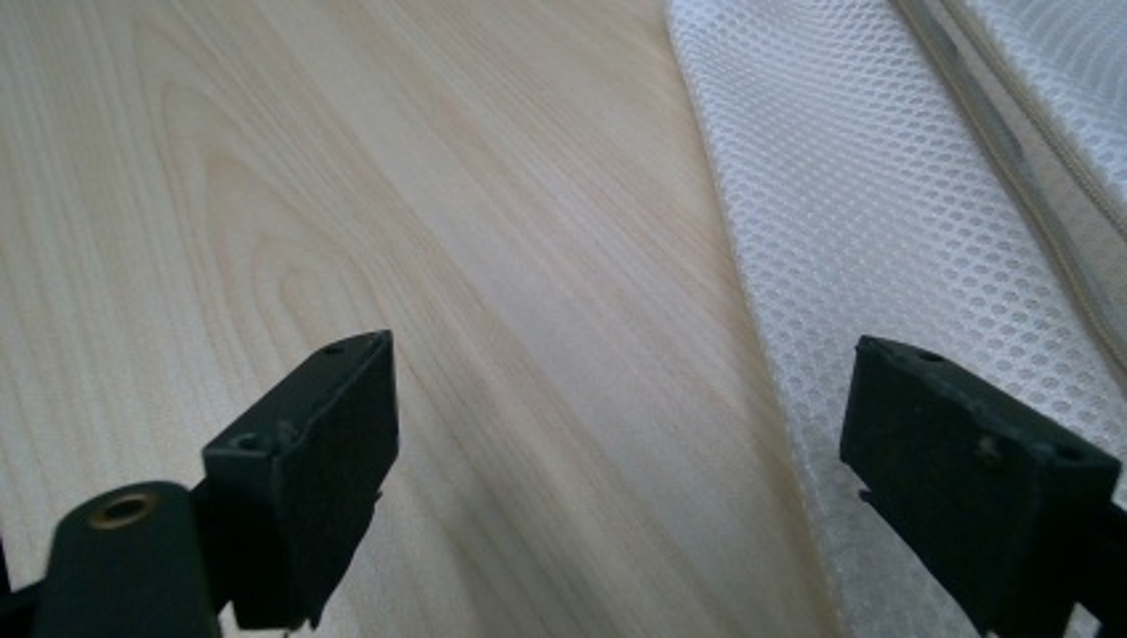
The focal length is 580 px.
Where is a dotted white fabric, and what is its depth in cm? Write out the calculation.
Location: (886, 245)
Endpoints: (760, 335), (1041, 254)
Apparent size = sqrt((1041 - 760)^2 + (335 - 254)^2) = 292 px
Actual size: about 6.3 cm
Distance = focal length * actual size / apparent size = 580 * 6.3 / 292 = 12.5 cm
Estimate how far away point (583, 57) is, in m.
0.182
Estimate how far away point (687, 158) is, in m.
0.158
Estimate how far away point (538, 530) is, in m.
0.111
